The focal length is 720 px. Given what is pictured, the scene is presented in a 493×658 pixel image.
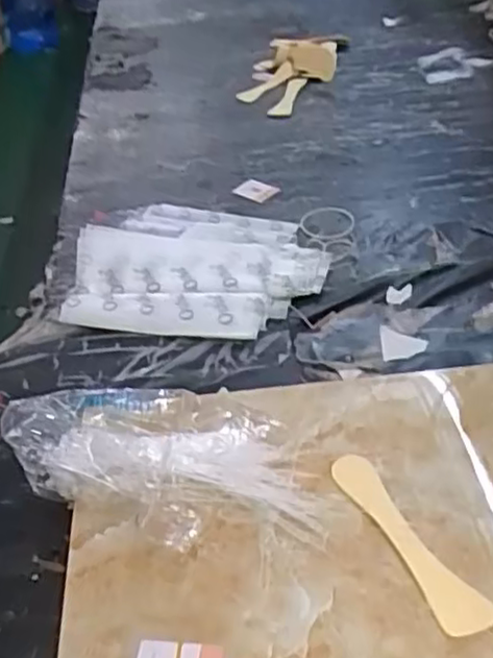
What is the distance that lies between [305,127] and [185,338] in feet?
1.820

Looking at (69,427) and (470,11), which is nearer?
(69,427)

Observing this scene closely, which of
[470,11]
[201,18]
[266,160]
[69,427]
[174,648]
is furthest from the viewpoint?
[201,18]

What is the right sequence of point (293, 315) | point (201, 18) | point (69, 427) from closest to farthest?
point (69, 427), point (293, 315), point (201, 18)

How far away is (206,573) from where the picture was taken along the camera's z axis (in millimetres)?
468

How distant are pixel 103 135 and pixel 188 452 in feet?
2.487

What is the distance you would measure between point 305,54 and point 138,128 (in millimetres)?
361

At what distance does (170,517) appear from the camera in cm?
49.5

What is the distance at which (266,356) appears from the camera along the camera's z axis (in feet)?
2.160

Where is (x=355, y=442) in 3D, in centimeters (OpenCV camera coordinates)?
(8.4, 8.7, 55.1)

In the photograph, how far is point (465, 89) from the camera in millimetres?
1154

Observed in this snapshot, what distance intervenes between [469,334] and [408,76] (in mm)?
723

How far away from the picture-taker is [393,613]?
0.439m

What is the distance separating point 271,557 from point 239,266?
338 millimetres

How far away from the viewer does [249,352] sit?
661mm

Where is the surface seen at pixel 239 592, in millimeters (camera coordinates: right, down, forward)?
(-5, 169, 453)

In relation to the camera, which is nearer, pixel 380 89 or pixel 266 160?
pixel 266 160

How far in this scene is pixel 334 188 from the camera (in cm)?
93.4

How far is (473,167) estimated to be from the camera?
940 millimetres

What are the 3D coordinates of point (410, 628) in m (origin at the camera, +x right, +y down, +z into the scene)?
(0.099, 0.181, 0.432)

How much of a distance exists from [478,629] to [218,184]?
688 millimetres

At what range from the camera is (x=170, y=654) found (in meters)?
0.402

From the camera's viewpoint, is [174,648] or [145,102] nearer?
[174,648]
